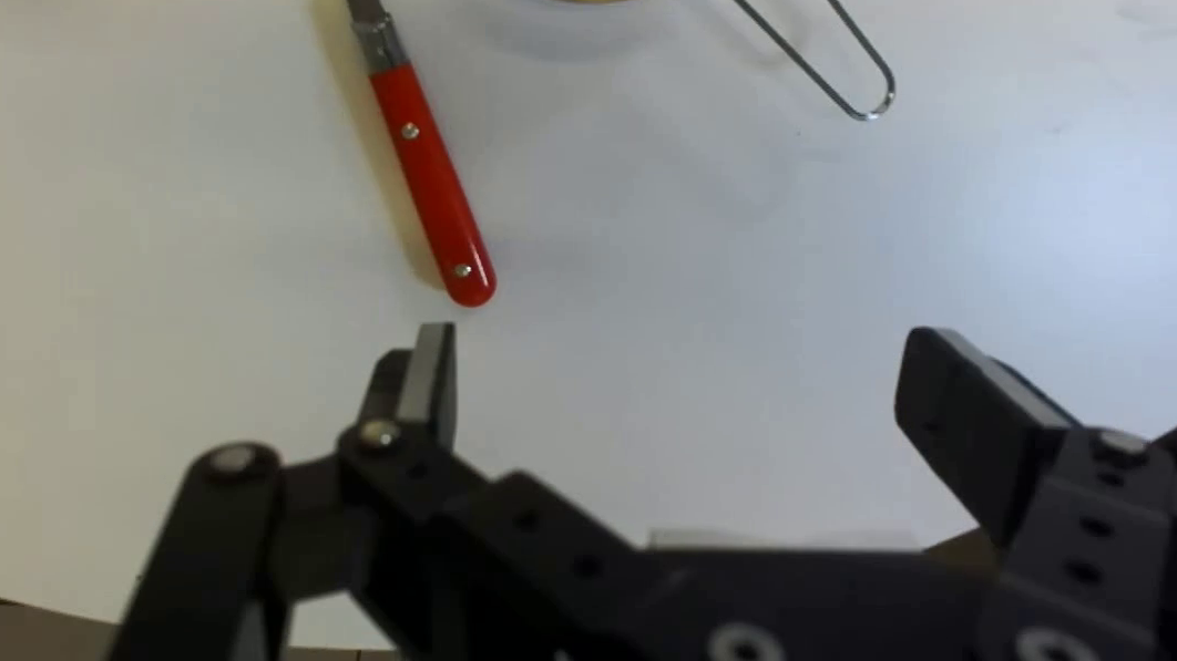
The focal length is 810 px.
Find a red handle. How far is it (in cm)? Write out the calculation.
Location: (439, 199)
Endpoints: (391, 69), (479, 304)
Size in pixels = sqrt((479 - 391)^2 + (304 - 69)^2) = 251 px
Real size ≈ 8.3 cm
Depth = focal length * real size / size in pixels = 810 * 8.3 / 251 = 26.8 cm
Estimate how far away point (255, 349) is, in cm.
29.8
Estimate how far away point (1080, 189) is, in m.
0.280
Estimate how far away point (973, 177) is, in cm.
27.8
